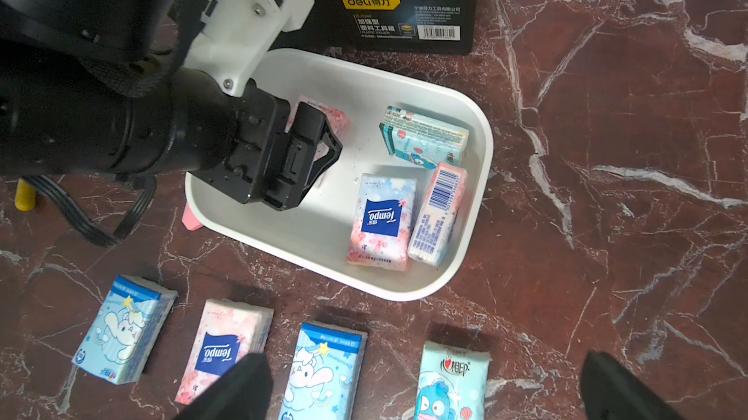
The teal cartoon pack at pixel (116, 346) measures 5.3 centimetres across.
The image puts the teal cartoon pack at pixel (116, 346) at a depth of 28.4 centimetres.
